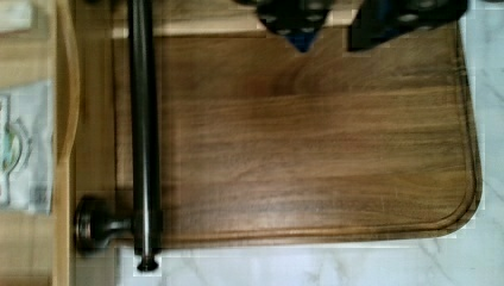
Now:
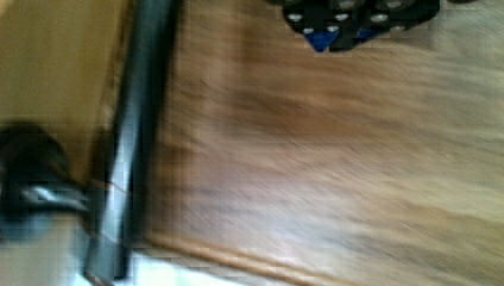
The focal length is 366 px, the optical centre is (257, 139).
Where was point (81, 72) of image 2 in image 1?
[101, 157]
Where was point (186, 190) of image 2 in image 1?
[176, 207]
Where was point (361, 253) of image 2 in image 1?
[281, 213]
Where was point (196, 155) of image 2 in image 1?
[177, 186]
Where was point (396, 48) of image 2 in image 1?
[272, 97]
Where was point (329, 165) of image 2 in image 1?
[253, 170]
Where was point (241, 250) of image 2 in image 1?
[216, 231]
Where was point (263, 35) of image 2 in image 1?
[197, 107]
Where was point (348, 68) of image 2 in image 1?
[249, 114]
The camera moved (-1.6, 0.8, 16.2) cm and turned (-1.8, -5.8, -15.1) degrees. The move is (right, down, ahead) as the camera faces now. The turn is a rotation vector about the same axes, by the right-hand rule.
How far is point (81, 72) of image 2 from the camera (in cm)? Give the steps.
In image 1: (101, 157)
Lens distortion: small
Corrected for the turn = (101, 157) rotated by (1.8, 5.8, 15.1) degrees = (145, 110)
Disparity in x = 145 - 81 = 64 px
Pixels from centre = 145 - 257 = -112 px
Depth = (focal length · move right - pixels from centre · move ahead) / disparity = (366 · (-1.6) - (-112) · 16.2) / 64 = (-585.6 - (-1814.4)) / 64 = 1228.8 / 64 = 19.2 cm
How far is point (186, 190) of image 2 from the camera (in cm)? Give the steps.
In image 1: (176, 207)
Lens distortion: small
Corrected for the turn = (176, 207) rotated by (1.8, 5.8, 15.1) degrees = (201, 176)
Disparity in x = 201 - 186 = 15 px
Pixels from centre = 201 - 257 = -56 px
Depth = (focal length · move right - pixels from centre · move ahead) / disparity = (366 · (-1.6) - (-56) · 16.2) / 15 = (-585.6 - (-907.2)) / 15 = 321.6 / 15 = 21.4 cm
